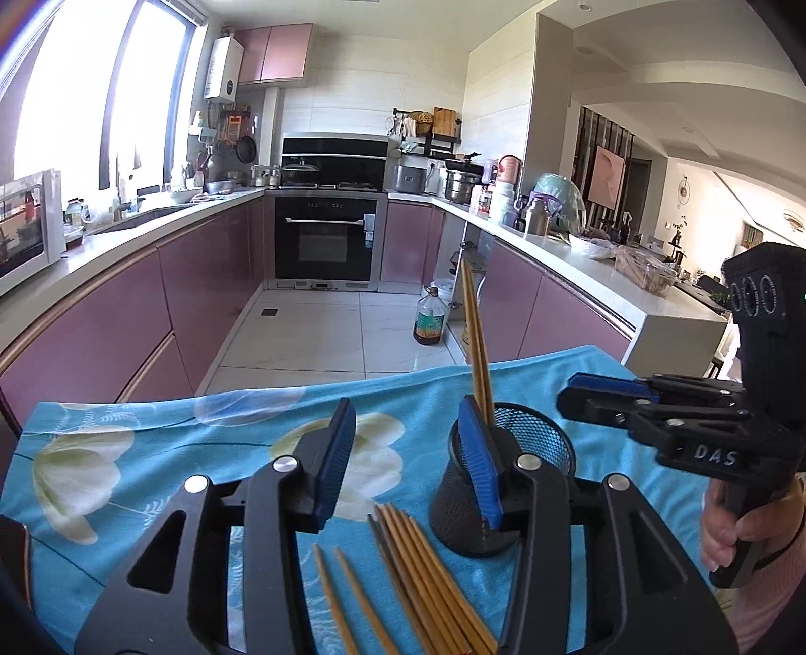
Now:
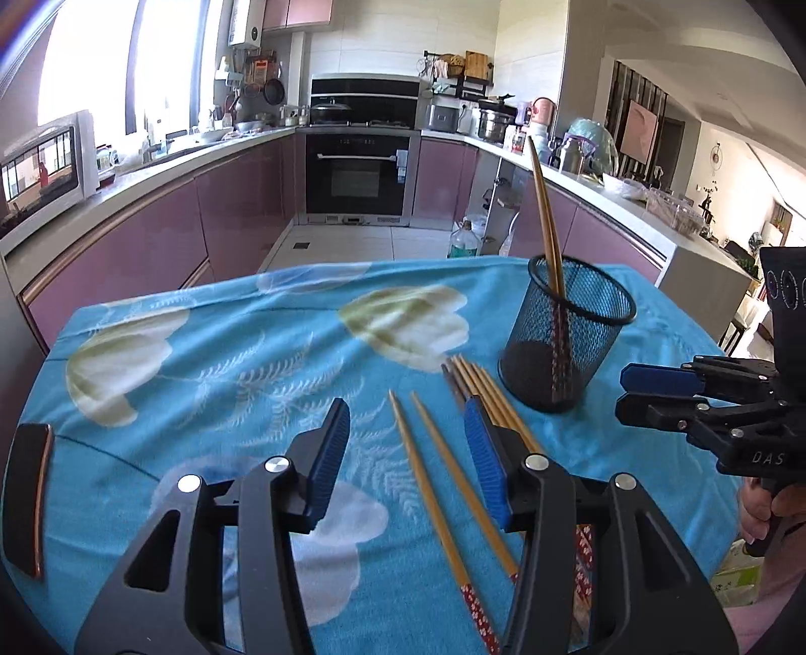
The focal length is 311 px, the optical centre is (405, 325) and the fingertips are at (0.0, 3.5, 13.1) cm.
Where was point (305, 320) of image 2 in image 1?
[238, 457]
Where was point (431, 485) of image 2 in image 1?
[351, 633]
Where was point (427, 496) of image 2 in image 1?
[348, 641]
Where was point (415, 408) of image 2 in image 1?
[338, 562]
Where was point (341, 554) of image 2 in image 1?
out of view
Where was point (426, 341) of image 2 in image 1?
[357, 484]
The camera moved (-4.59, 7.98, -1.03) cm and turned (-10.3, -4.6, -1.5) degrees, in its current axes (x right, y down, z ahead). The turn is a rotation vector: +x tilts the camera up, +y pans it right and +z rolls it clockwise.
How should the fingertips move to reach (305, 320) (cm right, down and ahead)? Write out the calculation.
Match in image 1: (238, 457)
Lens distortion: too large to triangulate
Depth by eye ≈ 28.1 cm
Right of the camera ≈ -9.4 cm
Down from the camera ≈ -0.5 cm
From the fingertips = (right, down, depth) - fingertips = (-9.4, -0.5, 28.1) - (0.0, 3.5, 13.1) = (-9.4, -4.0, 15.0) cm
If I closed now, would that point be between the fingertips? no
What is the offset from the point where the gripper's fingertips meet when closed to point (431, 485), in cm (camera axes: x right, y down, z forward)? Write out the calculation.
Match in image 1: (351, 633)
Lens distortion: too large to triangulate
Depth by eye ≈ 17.5 cm
Right of the camera ≈ 1.6 cm
Down from the camera ≈ 10.0 cm
From the fingertips = (right, down, depth) - fingertips = (1.6, 10.0, 17.5) - (0.0, 3.5, 13.1) = (1.6, 6.5, 4.4) cm
If I closed now, would that point be between the fingertips? no
